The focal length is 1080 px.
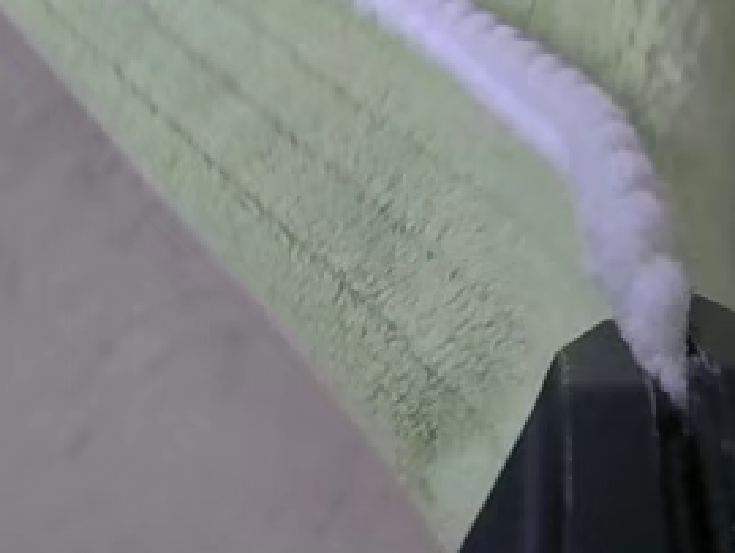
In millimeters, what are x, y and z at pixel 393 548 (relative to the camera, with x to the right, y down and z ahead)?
(4, 37, 150)

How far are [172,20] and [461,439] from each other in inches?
4.15

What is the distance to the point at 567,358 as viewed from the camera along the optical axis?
7.6cm

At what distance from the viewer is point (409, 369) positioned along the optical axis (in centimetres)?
14.5

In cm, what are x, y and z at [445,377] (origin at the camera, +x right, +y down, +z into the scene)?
(1.0, 1.3, 14.0)

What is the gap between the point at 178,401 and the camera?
181 mm

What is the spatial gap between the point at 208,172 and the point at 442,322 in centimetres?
6.0

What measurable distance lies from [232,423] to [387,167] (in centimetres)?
4.7

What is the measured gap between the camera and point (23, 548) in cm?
18.4

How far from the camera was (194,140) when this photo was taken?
0.19 meters

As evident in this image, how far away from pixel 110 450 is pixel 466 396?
7.2 cm

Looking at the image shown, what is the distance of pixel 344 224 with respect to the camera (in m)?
0.16

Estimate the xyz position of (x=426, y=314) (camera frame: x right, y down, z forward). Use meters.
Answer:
(0.008, 0.005, 0.145)

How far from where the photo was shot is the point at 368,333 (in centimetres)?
15.1

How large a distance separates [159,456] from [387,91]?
68mm

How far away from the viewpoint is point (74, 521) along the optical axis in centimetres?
18.1

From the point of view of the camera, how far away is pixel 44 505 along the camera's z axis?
185 millimetres

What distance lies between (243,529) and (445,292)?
0.05m
